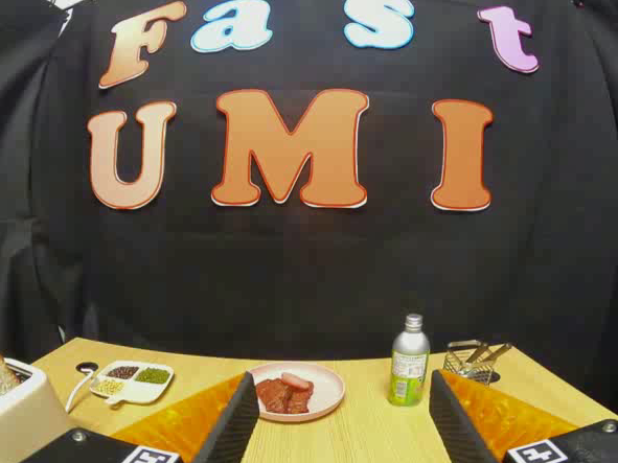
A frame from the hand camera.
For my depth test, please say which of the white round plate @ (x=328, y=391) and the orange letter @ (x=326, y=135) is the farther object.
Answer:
the orange letter
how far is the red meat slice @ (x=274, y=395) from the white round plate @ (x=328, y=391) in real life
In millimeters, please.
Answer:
110 mm
